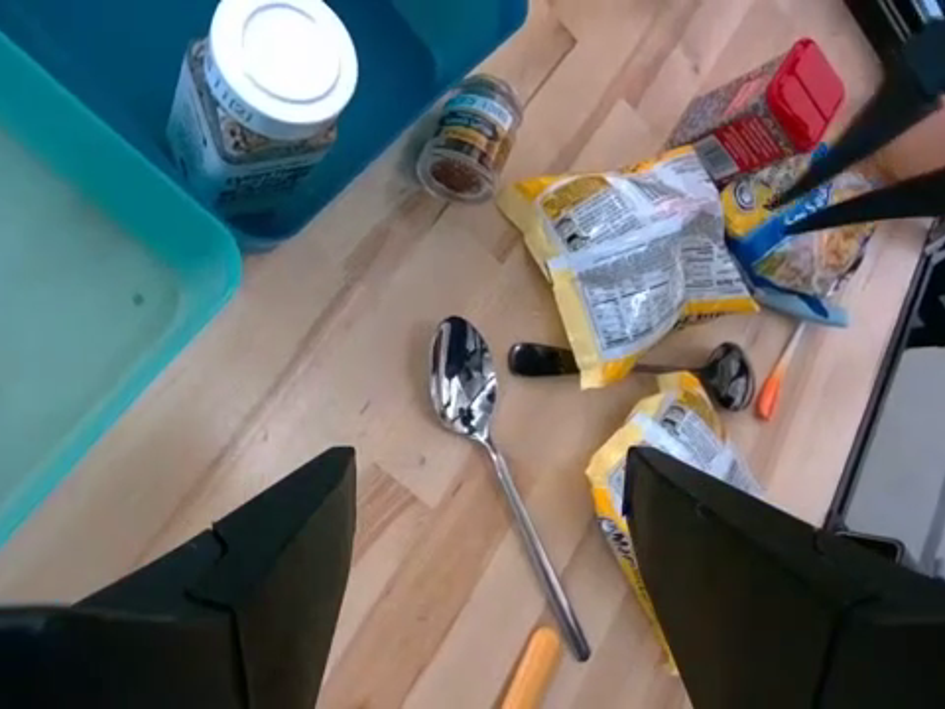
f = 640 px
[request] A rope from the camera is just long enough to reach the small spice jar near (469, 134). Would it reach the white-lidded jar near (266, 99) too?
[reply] Yes
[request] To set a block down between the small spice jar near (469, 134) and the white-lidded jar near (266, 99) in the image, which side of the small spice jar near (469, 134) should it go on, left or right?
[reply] Left
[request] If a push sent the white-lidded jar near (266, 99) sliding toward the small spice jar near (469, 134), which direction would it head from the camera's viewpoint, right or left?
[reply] Right
